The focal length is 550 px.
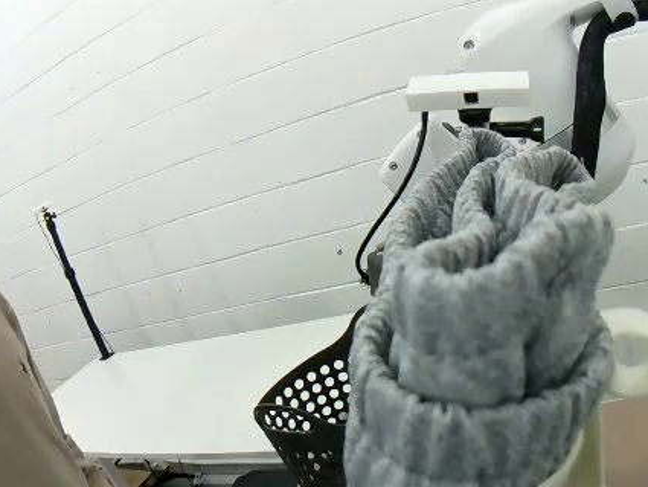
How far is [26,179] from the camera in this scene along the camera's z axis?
2139 millimetres

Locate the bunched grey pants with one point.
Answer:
(473,385)

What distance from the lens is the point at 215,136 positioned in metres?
1.838

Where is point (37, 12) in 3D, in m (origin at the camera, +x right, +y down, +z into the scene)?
(-1.151, -0.944, 1.880)

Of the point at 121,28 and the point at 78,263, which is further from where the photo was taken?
the point at 78,263

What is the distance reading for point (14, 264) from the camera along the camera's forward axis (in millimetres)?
2316

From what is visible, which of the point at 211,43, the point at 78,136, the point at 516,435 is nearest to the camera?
the point at 516,435

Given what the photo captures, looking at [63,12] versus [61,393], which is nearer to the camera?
[61,393]

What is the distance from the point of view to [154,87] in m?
1.844

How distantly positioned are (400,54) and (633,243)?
0.912 m

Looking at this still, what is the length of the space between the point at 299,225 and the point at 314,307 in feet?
0.975

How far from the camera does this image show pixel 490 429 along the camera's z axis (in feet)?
0.204

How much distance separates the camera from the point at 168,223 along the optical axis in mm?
1999

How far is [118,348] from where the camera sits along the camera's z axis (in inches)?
90.01

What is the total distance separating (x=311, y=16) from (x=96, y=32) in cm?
83.2

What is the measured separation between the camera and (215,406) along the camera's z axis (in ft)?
3.865

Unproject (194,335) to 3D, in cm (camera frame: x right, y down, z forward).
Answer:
(-51.7, 35.5, 212.9)
